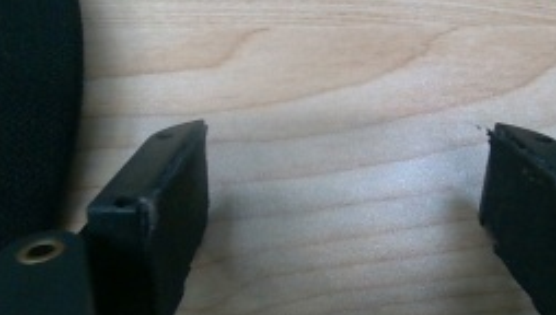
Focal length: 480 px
**What's the range from the camera to the point at (211, 287)? Report lengths in m.**
Approx. 0.104 m.

**For this image, determine the depth of the point at (445, 307). Report lengths in m.**
Approx. 0.100 m.

**Could you tell me how far apart the point at (362, 156) and the point at (471, 313) really are? Report lengths in m.**
Approx. 0.042 m.

**depth of the point at (471, 313)
Report lengths in m.**
Approx. 0.099 m.

**What's the range from the camera to the point at (454, 110)? Report lengths in m.**
Approx. 0.121 m.

